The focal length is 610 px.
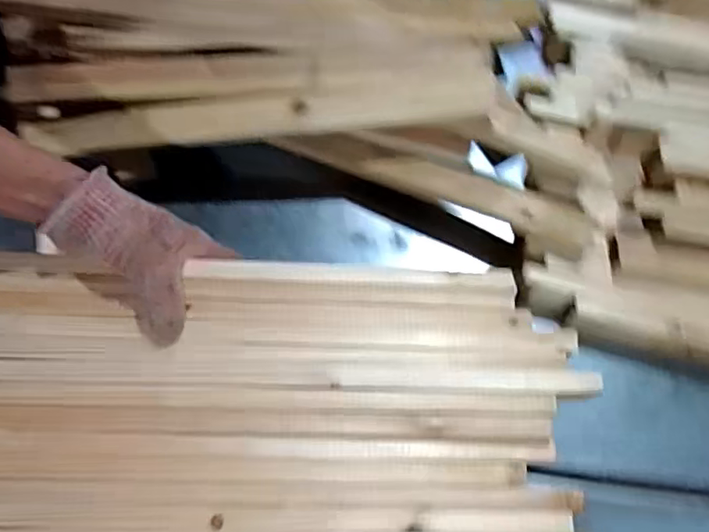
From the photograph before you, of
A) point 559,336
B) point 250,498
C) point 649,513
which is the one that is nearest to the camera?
point 250,498

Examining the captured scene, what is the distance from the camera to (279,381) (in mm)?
453

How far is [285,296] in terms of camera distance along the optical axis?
1.581 ft

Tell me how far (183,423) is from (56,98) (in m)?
0.395

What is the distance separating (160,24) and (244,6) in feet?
0.317

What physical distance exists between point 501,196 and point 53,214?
1.323 ft

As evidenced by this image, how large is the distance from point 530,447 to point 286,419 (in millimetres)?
179

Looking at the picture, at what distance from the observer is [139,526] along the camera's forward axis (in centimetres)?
42.0

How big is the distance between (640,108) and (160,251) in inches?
19.90

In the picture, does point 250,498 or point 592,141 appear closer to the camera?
point 250,498

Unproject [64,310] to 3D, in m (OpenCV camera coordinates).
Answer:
(-0.221, 0.034, 0.468)

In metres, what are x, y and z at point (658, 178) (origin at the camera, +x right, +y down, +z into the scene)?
(0.308, -0.088, 0.621)

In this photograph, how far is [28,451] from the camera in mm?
432

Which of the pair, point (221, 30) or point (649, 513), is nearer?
point (649, 513)

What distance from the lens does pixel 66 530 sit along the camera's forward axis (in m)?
0.419

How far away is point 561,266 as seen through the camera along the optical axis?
607mm

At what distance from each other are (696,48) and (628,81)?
0.120 meters

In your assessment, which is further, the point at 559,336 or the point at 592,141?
the point at 592,141

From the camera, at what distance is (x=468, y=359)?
0.466 m

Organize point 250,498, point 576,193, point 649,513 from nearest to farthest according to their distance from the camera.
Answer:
point 250,498 < point 649,513 < point 576,193

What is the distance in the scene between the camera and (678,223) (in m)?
0.595

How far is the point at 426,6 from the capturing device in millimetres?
736

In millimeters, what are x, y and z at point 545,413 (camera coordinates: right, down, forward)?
(141, 109, 447)
